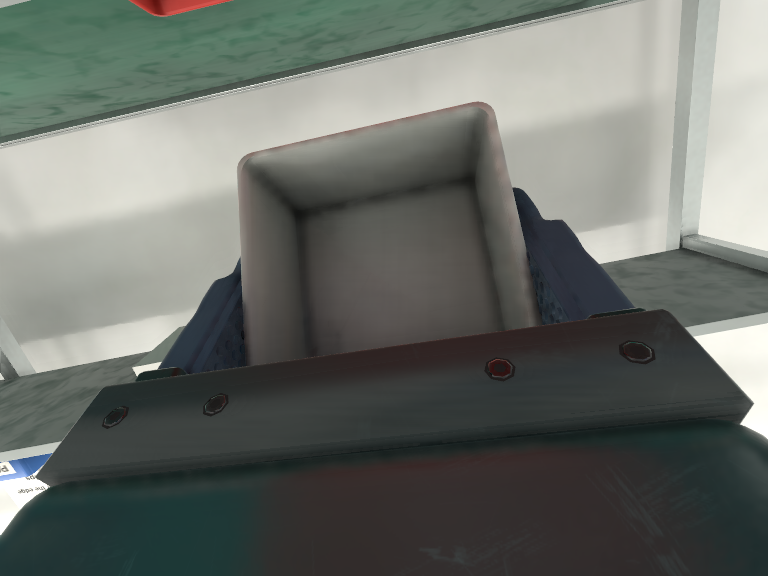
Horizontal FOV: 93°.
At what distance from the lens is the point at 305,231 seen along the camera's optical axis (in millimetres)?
171

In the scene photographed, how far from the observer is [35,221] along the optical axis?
69.3cm

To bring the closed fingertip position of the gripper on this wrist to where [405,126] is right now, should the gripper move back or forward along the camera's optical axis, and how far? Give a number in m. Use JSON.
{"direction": "back", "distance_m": 0.029}

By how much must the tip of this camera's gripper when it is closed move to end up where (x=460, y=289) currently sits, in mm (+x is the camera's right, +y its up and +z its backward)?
(32, -23, -2)

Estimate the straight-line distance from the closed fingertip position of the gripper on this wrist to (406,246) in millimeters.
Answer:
15

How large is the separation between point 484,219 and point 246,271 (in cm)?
9.6

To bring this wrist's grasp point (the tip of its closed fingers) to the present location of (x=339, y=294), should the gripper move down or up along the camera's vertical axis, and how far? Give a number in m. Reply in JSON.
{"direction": "down", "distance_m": 0.025}

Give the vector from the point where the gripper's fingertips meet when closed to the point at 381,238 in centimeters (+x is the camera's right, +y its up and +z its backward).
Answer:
(-0.1, 0.0, -1.3)

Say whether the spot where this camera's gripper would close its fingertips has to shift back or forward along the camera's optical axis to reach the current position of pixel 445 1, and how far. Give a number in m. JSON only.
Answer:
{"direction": "forward", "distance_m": 0.215}

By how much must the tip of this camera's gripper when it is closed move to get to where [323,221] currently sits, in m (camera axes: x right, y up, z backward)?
(-0.029, 0.009, -0.019)

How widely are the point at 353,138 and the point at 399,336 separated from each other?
79mm

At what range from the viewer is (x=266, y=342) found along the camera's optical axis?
4.86 inches

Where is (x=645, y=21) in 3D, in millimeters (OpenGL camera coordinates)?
(431, 440, -599)

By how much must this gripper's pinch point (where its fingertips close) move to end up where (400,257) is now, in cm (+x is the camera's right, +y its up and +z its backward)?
(0.7, -0.9, -0.9)

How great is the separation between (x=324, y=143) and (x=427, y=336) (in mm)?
84

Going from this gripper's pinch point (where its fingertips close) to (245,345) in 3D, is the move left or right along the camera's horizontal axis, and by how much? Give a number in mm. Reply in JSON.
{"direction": "left", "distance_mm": 44}

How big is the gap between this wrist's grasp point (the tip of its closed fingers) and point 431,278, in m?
0.028

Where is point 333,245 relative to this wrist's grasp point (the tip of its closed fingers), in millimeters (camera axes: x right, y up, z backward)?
(-23, -3, -16)

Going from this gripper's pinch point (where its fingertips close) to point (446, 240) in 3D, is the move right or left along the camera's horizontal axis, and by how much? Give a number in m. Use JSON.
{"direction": "right", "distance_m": 0.027}

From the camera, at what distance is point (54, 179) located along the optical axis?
668 millimetres
